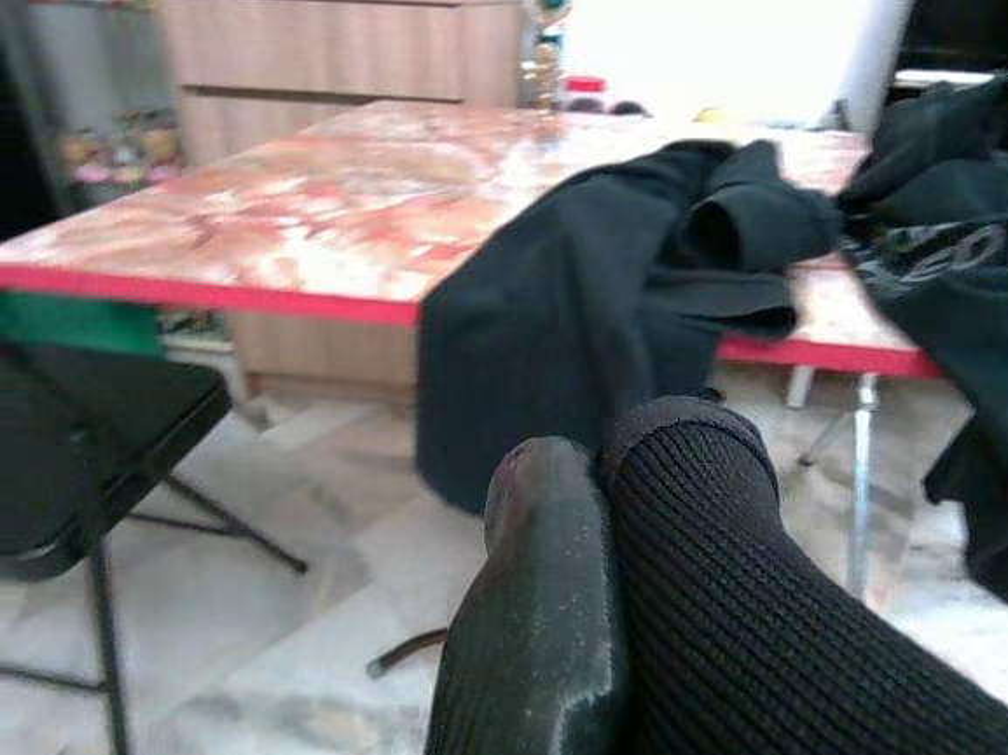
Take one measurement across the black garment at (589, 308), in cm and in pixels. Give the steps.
True span ≈ 29.2 cm
Opposite edges: (420, 401), (804, 192)
Apparent span = √((804 - 420)² + (401 - 192)²) = 437 px
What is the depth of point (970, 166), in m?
0.54
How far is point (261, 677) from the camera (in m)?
1.00
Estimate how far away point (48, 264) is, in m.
0.47
